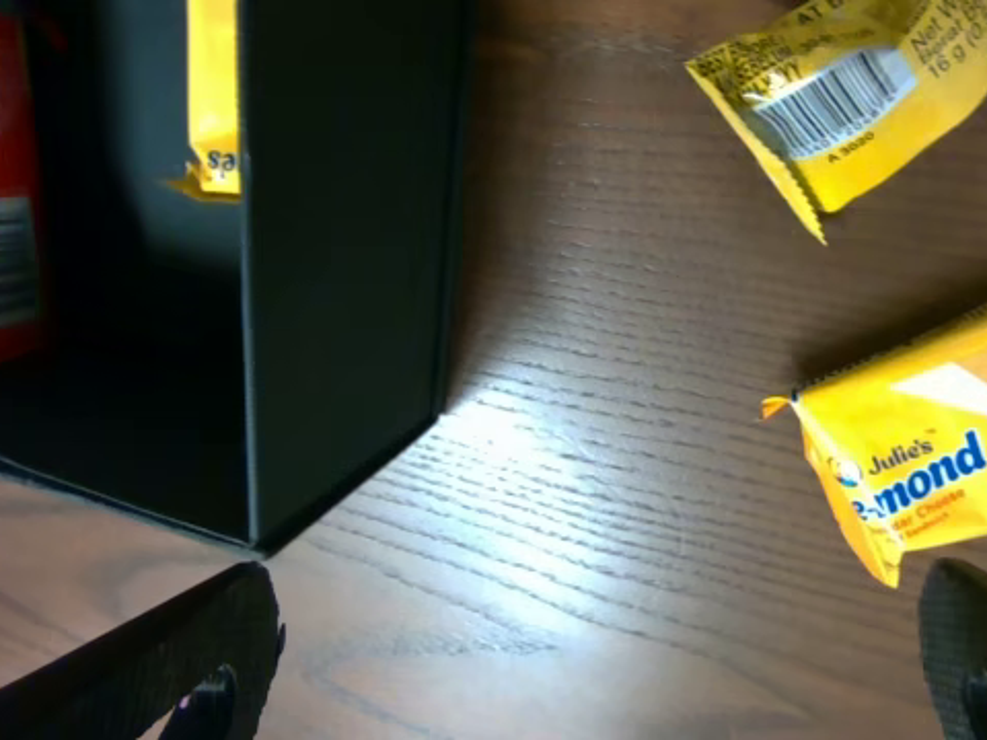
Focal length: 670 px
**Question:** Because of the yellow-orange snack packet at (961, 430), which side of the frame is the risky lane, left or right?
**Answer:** right

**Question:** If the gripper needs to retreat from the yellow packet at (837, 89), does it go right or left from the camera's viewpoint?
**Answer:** left

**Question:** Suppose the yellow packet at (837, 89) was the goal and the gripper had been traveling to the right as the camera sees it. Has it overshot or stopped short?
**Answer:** stopped short

